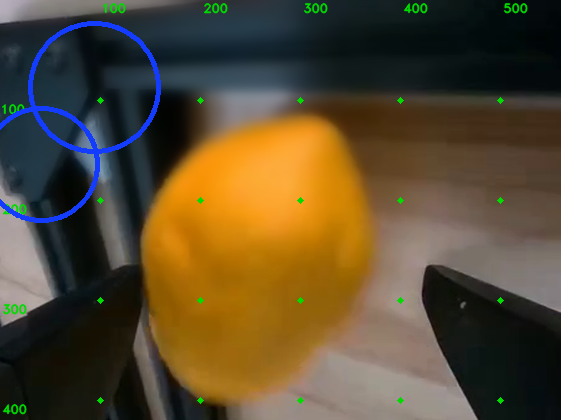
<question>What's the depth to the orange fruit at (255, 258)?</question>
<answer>0.082m</answer>
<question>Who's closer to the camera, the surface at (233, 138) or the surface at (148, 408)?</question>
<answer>the surface at (233, 138)</answer>
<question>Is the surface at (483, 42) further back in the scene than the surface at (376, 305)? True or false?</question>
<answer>false</answer>
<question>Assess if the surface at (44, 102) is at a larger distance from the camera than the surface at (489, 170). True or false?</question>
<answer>true</answer>
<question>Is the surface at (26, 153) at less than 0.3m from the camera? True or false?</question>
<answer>true</answer>
